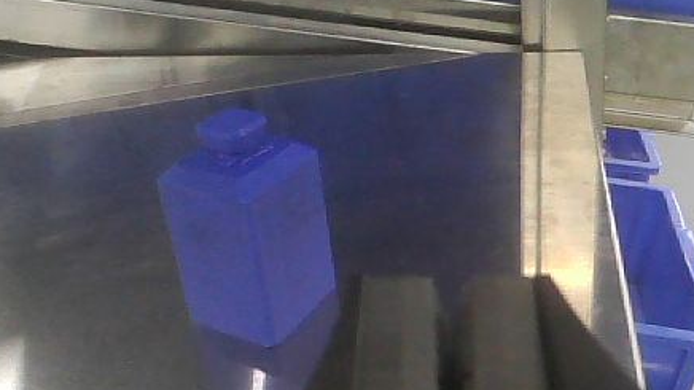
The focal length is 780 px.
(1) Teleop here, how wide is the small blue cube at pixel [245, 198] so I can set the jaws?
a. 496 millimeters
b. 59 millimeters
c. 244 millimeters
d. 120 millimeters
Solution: b
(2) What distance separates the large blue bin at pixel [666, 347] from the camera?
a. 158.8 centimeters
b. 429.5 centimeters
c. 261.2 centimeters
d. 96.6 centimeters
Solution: d
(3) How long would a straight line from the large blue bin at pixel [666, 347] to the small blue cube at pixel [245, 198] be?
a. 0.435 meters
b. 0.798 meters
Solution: b
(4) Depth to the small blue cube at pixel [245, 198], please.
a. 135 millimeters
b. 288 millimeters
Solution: b
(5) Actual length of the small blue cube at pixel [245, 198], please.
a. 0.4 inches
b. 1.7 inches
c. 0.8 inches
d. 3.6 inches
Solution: d
